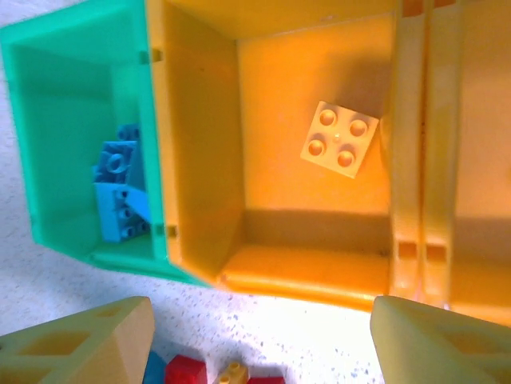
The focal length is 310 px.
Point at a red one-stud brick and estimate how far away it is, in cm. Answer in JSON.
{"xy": [185, 370], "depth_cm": 27.1}
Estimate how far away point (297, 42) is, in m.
0.20
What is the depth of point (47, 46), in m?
0.20
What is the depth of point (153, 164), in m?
0.16
